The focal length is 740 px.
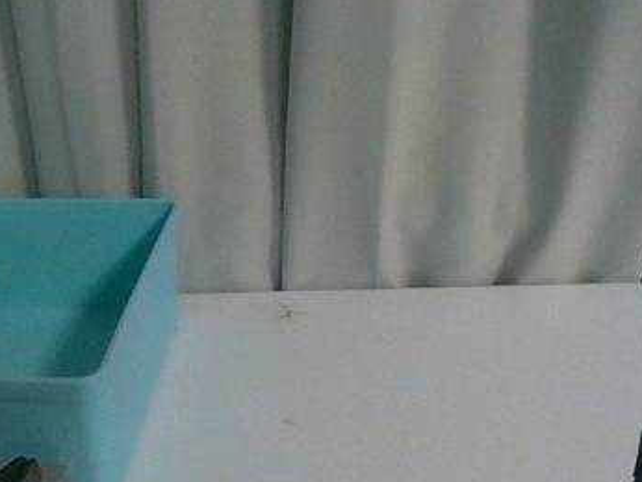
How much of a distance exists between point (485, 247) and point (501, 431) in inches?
7.59

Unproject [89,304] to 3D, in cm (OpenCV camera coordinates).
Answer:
(-19.1, 5.3, 59.4)

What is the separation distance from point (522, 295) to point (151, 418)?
333 mm

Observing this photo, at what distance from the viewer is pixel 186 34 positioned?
52.4cm

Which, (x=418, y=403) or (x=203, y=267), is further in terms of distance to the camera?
(x=203, y=267)

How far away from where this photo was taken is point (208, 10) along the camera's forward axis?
0.521m

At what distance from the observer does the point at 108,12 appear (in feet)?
1.692

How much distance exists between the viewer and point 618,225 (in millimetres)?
632

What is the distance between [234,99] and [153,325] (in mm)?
183

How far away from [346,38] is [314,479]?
29.9cm

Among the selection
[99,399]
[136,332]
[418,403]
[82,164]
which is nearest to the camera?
[99,399]

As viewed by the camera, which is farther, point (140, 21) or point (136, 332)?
point (140, 21)

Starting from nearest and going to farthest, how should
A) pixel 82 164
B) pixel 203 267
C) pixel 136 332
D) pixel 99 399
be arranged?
pixel 99 399, pixel 136 332, pixel 82 164, pixel 203 267

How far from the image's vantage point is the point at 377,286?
64.2 cm

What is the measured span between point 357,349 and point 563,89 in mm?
248

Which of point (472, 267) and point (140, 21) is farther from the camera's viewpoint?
point (472, 267)

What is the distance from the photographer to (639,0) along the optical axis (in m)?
0.536

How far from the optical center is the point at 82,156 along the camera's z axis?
56.0 cm

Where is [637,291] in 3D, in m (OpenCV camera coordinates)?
(0.267, 0.045, 0.651)

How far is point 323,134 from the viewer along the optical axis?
564 millimetres

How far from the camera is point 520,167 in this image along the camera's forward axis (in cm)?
61.7

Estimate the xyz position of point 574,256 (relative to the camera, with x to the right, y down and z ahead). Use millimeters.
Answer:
(213, 15, 649)

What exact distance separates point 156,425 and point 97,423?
0.106m
